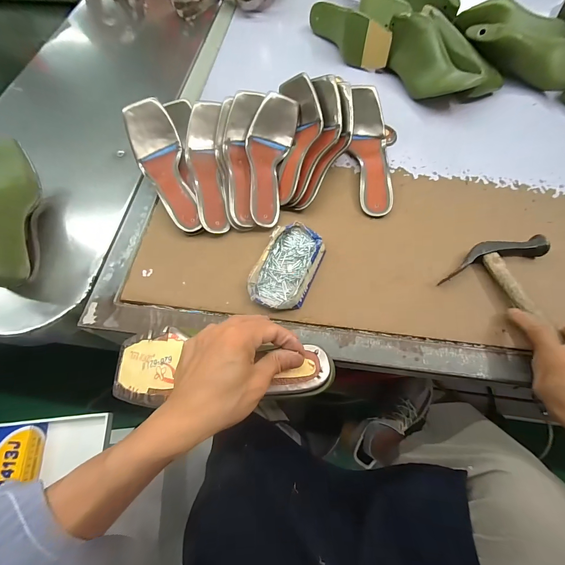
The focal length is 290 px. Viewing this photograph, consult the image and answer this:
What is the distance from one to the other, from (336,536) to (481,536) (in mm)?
165

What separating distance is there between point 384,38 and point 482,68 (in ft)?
0.62

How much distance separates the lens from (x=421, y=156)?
51.3 centimetres

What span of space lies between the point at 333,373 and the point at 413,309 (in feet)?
0.52

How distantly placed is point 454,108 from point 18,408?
166.2 centimetres

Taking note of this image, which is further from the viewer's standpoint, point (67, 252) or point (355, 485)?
point (67, 252)

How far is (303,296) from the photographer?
39.4 centimetres

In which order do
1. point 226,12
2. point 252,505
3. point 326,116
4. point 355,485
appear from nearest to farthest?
point 355,485, point 252,505, point 326,116, point 226,12

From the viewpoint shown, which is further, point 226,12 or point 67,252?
point 226,12

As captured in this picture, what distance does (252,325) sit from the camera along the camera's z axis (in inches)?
10.12

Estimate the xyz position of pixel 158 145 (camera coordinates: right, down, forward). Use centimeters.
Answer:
(-21.0, -23.2, 49.3)

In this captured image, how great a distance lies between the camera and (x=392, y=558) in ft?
1.04

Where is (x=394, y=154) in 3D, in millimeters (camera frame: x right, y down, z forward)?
(198, -226, 515)

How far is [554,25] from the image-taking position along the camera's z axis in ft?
1.99

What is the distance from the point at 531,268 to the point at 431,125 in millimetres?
318

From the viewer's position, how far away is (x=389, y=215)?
1.497ft

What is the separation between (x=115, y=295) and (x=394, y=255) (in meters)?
0.41

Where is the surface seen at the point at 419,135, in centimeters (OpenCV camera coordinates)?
(25.2, -27.1, 53.7)

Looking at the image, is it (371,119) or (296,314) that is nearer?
(296,314)

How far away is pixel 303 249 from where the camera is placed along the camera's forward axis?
427 mm

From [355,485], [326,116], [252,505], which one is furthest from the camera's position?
[326,116]

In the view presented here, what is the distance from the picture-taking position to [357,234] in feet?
1.44

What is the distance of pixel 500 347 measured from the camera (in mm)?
360
